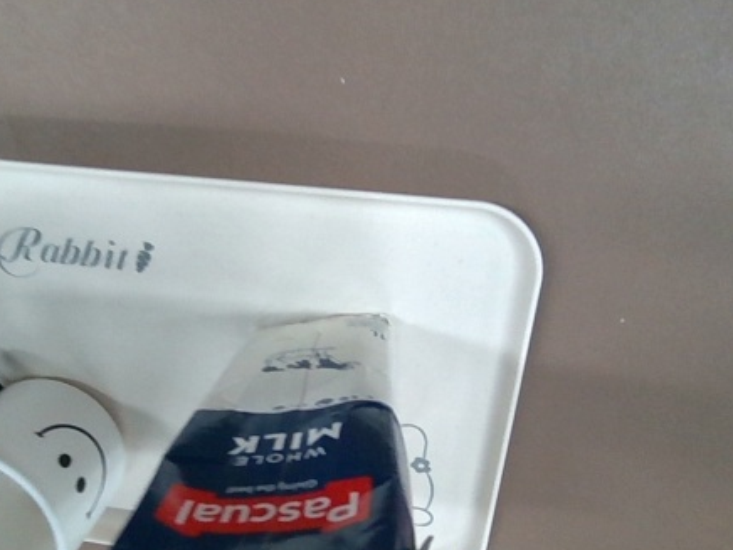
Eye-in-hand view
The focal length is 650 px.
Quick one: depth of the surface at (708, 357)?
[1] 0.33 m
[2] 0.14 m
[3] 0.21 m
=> [1] 0.33 m
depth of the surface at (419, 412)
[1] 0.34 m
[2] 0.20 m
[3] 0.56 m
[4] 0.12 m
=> [1] 0.34 m
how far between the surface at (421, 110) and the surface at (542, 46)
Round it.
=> 0.06 m
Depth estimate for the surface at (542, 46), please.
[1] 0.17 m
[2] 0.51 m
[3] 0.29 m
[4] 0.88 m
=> [3] 0.29 m
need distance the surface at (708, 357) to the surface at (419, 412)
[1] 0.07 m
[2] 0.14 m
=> [2] 0.14 m
